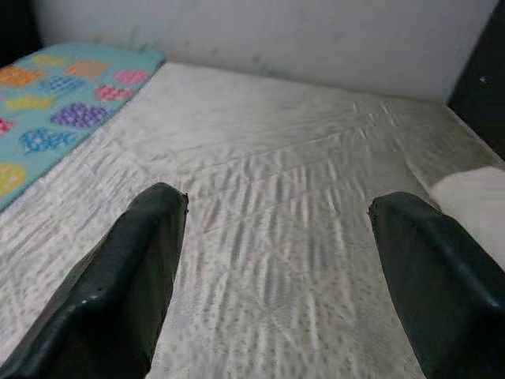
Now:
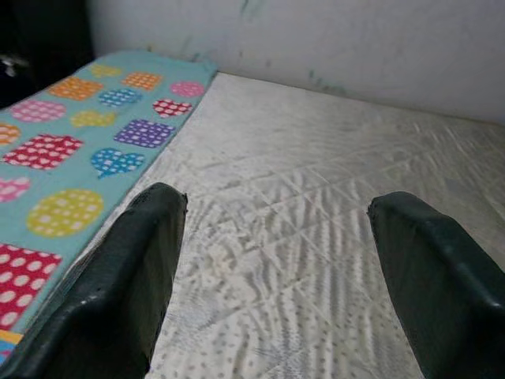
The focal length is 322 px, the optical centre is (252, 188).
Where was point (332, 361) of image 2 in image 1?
[226, 298]
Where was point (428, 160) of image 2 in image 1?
[358, 133]
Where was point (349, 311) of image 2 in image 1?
[252, 258]
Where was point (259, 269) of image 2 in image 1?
hidden
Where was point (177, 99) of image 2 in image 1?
[119, 85]
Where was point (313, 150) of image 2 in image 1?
[247, 127]
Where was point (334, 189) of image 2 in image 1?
[260, 158]
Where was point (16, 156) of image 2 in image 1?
out of view
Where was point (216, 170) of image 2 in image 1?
[147, 145]
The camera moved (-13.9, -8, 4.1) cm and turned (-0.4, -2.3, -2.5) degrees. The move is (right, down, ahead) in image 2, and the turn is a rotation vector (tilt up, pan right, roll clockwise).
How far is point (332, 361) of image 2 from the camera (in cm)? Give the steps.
Match in image 1: (226, 298)
Lens distortion: small
Without the rotation = (226, 298) rotated by (0.4, 2.3, 2.5) degrees = (234, 294)
Parallax in x = 234 - 332 = -98 px
Pixels from centre = 234 - 252 = -18 px
Depth = (focal length * move right - pixels from centre * move ahead) / parallax = (322 * (-13.9) - (-18) * 4.1) / (-98) = (-4475.8 - (-73.8)) / (-98) = -4402 / (-98) = 44.9 cm
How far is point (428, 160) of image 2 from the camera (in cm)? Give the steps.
Match in image 1: (358, 133)
Lens distortion: small
Without the rotation = (358, 133) rotated by (0.4, 2.3, 2.5) degrees = (375, 135)
Parallax in x = 375 - 428 = -53 px
Pixels from centre = 375 - 252 = 123 px
Depth = (focal length * move right - pixels from centre * move ahead) / parallax = (322 * (-13.9) - 123 * 4.1) / (-53) = (-4475.8 - 504.3) / (-53) = -4980.1 / (-53) = 94.0 cm
